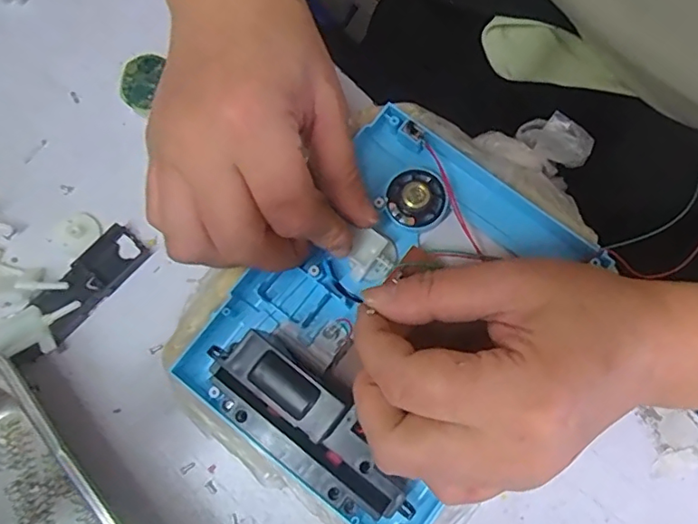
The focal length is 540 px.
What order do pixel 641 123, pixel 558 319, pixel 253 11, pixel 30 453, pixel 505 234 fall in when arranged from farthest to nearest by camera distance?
1. pixel 641 123
2. pixel 30 453
3. pixel 505 234
4. pixel 253 11
5. pixel 558 319

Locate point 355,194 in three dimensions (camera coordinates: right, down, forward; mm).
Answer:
(3, -30, 238)

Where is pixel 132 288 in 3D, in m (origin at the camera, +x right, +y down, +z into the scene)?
(-0.115, 0.014, 0.303)

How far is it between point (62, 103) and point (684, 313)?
33.7cm

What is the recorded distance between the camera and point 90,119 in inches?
12.82

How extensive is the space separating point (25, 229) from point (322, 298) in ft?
0.580

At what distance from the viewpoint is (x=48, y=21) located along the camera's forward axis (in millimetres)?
339

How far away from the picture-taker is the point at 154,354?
294mm

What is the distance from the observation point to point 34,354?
0.294 meters

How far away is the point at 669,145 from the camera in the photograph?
1.026ft

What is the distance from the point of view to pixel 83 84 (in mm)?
328

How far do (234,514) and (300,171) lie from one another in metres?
0.178

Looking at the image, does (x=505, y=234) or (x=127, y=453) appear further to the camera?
(x=127, y=453)

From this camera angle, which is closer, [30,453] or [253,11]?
[253,11]

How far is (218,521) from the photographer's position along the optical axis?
0.275 meters

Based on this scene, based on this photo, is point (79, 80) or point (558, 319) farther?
point (79, 80)

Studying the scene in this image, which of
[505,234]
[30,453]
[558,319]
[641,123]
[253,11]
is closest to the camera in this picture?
[558,319]

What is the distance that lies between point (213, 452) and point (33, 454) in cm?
8.7

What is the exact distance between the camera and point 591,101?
1.039 feet

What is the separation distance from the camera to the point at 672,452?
0.856 ft

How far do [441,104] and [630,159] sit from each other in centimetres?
12.4

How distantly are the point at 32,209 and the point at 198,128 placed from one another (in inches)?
6.59

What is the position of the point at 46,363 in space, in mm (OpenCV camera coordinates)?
(-157, 53, 298)
